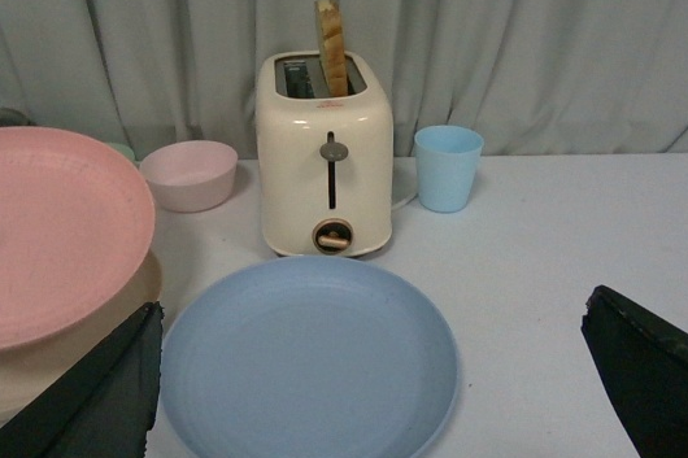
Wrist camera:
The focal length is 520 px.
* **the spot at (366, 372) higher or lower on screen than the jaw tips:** lower
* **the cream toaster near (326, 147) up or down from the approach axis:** down
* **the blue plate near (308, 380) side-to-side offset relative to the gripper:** left by 1.1 centimeters
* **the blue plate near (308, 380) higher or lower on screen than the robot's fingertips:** lower
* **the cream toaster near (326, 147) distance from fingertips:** 34.8 centimeters
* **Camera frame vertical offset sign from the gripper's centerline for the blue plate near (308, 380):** down
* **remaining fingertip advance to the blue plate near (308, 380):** 19.4 centimeters
